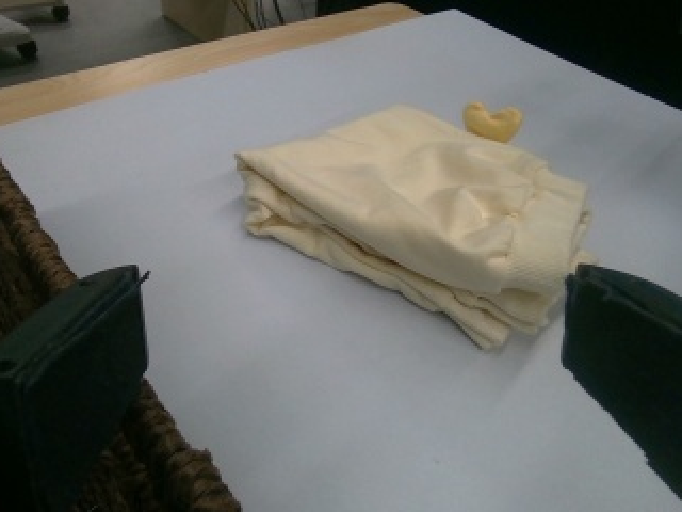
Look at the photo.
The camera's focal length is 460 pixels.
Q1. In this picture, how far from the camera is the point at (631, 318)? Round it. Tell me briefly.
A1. About 7 cm.

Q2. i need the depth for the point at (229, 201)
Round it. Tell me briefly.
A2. Estimated at 31 cm.

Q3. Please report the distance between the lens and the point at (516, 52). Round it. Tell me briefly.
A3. Roughly 58 cm.

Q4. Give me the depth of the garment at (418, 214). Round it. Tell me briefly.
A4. 25 cm from the camera.

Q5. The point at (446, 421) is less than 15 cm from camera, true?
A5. Nope

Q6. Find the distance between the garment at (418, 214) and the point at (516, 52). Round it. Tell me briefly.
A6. Best guess: 43 cm.

